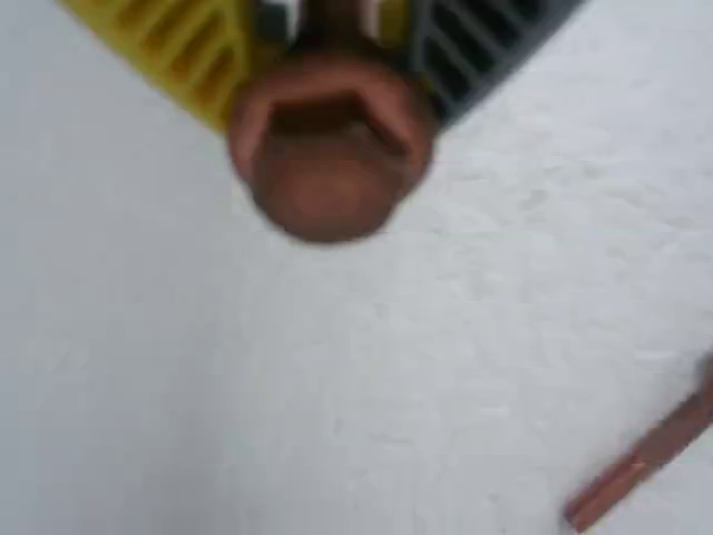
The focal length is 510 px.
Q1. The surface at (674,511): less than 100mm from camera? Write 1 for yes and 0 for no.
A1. 0

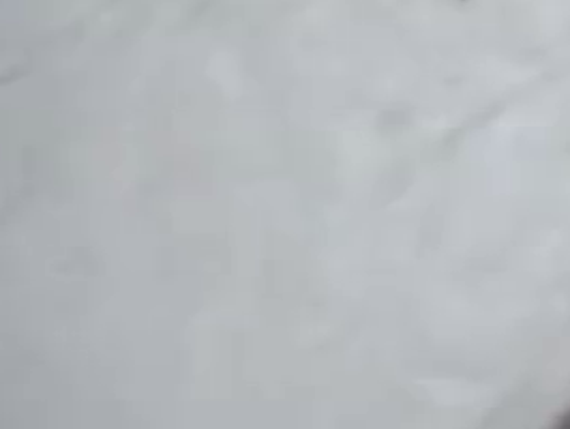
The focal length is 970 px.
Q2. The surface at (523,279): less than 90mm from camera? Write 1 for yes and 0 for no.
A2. 0

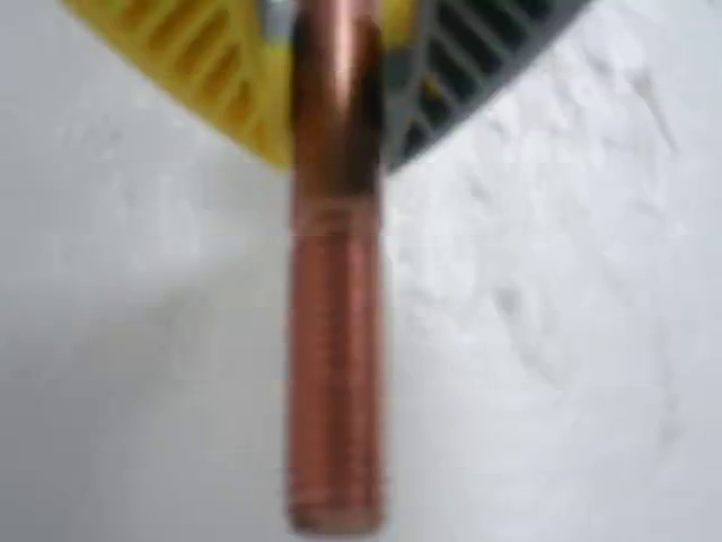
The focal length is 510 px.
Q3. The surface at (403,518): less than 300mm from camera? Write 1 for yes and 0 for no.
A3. 1

